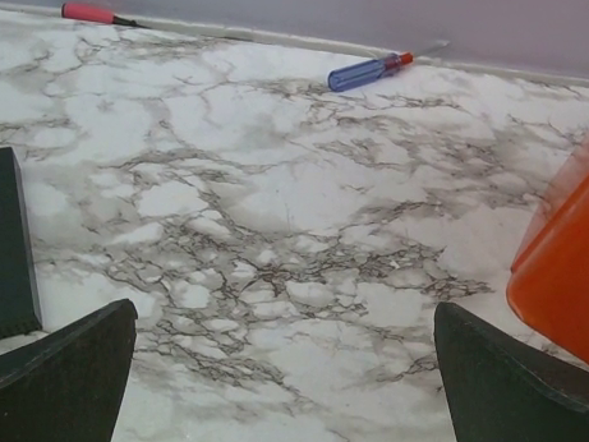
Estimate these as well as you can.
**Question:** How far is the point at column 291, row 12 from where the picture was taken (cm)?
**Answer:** About 61.2 centimetres.

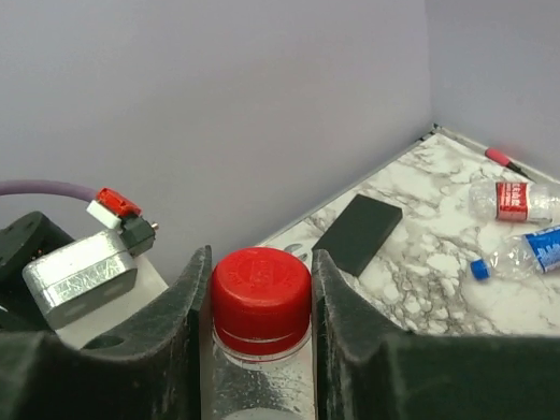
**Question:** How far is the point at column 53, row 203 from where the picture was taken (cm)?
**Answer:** About 65.7 centimetres.

